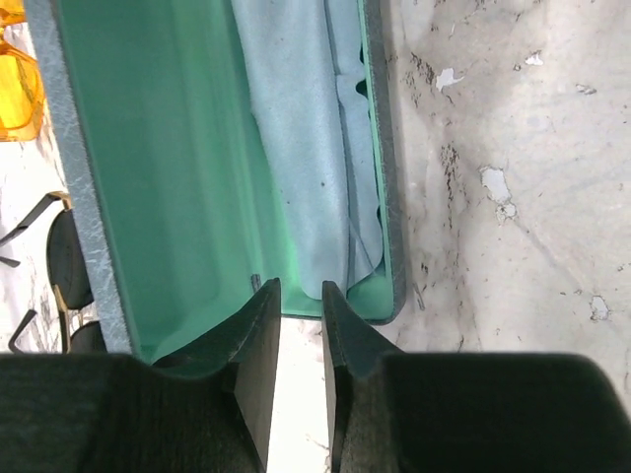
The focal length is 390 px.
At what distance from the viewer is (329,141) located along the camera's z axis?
0.499 feet

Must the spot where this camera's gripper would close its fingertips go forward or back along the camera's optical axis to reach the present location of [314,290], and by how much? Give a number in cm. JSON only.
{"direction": "forward", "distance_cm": 2.3}

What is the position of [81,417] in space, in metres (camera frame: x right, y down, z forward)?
(-0.022, 0.016, 0.035)

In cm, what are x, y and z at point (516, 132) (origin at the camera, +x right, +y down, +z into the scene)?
(6.7, -3.7, 13.1)

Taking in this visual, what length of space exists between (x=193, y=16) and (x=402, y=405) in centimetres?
17.2

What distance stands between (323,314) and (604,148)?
103mm

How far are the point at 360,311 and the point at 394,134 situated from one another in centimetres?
7.2

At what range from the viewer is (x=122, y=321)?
0.406 ft

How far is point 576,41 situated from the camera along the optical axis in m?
0.12

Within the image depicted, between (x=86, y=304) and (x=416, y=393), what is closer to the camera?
(x=416, y=393)

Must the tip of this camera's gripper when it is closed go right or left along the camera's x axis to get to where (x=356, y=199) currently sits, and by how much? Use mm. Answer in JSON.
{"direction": "right", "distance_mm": 22}

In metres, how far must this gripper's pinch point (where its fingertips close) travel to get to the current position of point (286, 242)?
0.04

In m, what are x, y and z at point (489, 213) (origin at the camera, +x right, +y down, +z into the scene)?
(0.062, -0.010, 0.140)

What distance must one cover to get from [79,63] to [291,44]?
0.244 ft

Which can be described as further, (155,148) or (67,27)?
(155,148)

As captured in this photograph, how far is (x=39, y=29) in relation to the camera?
110mm

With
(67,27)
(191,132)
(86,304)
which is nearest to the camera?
(67,27)

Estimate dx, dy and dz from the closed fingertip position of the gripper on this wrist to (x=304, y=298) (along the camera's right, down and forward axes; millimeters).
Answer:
(0, 7, 27)

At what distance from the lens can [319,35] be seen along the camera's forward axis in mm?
147

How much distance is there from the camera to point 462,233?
0.15 metres

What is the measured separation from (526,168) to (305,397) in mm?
151

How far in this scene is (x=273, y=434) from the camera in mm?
222

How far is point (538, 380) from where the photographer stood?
0.105ft

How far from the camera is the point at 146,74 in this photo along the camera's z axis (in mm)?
137

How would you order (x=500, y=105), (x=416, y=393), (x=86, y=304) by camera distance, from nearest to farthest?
(x=416, y=393)
(x=500, y=105)
(x=86, y=304)

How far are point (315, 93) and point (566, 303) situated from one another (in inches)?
4.72
